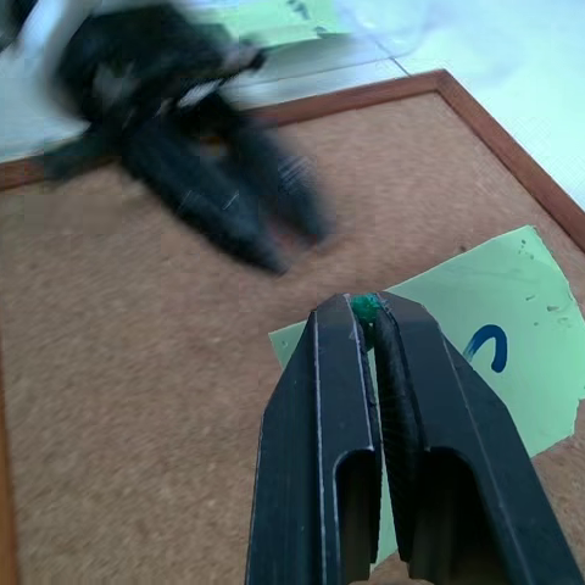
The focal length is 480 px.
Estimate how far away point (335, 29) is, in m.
0.360
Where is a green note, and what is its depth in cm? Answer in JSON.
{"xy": [507, 283], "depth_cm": 22.1}
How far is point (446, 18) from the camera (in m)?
0.388
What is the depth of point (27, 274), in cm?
20.9
